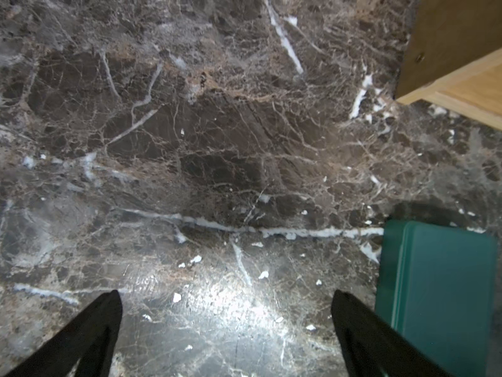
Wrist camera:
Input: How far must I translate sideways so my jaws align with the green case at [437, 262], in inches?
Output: 5.9 inches right
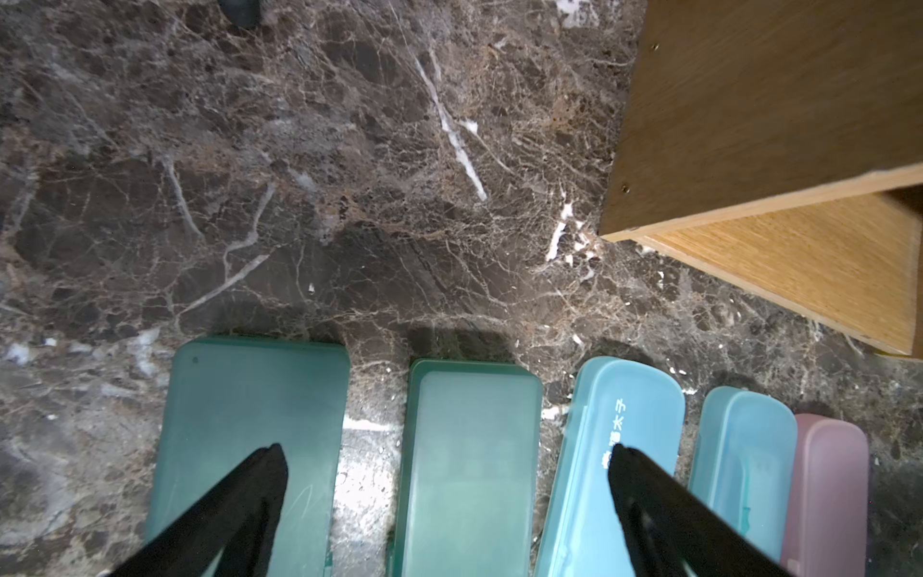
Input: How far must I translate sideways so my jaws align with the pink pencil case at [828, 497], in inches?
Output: 12.2 inches right
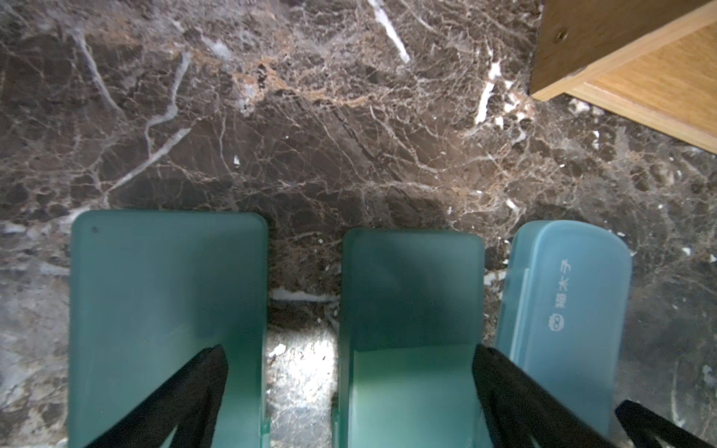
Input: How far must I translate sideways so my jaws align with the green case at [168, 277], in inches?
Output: 2.8 inches left
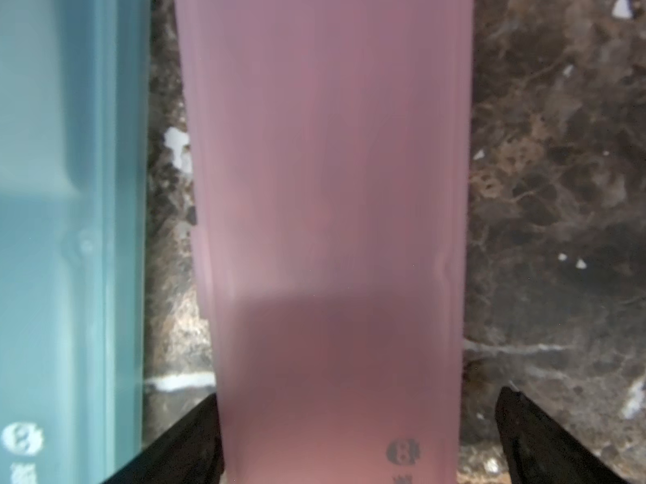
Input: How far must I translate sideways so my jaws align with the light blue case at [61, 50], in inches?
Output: 3.5 inches left
